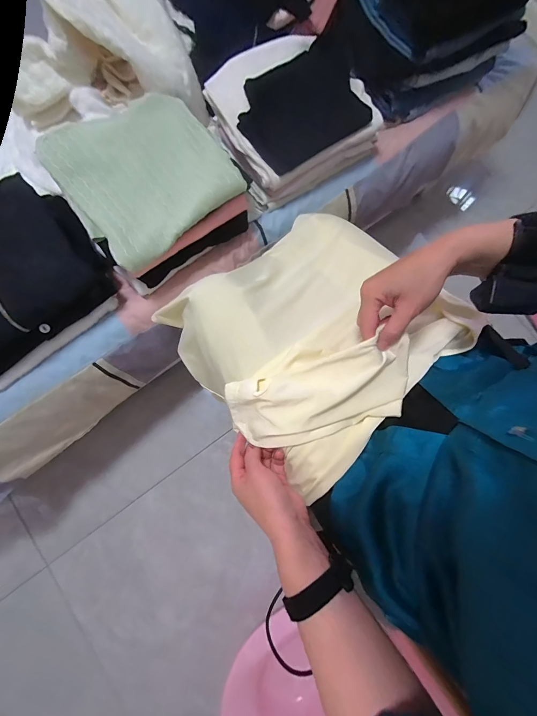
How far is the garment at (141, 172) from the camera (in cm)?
48.3
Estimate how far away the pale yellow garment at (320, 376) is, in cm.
42.0
